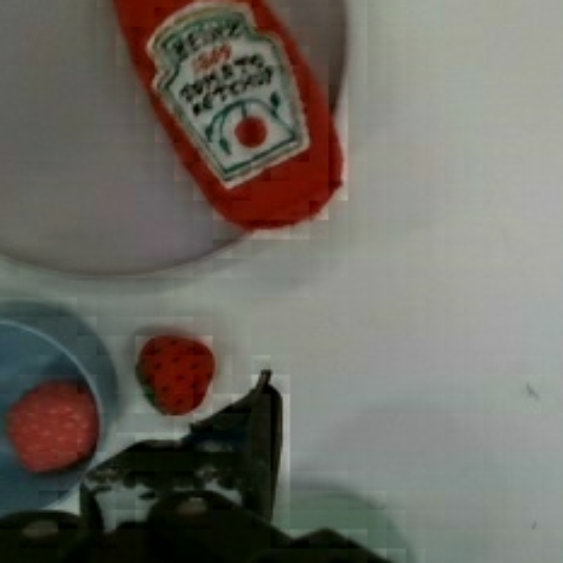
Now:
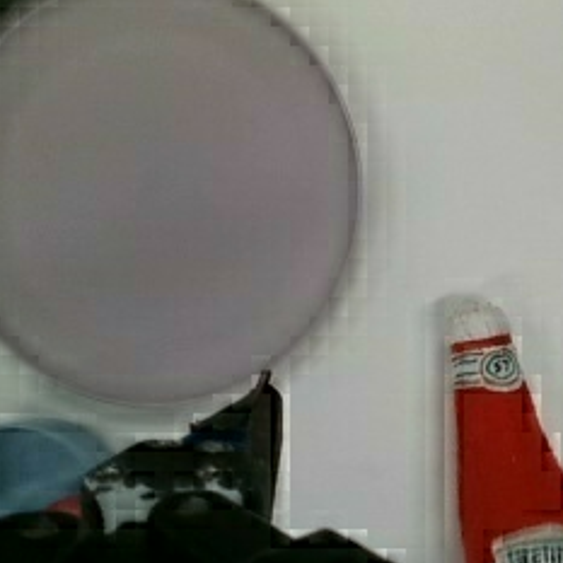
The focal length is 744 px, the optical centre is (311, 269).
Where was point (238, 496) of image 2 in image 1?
on the gripper
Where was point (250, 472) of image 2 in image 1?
on the gripper
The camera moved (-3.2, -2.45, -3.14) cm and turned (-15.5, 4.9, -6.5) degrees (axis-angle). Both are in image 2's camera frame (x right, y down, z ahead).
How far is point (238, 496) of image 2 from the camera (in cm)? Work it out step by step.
In image 1: it moves with the camera, so can't triangulate
Estimated depth ≈ 11.0 cm
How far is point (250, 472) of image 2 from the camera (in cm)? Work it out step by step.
In image 1: it moves with the camera, so can't triangulate
Estimated depth ≈ 11.4 cm
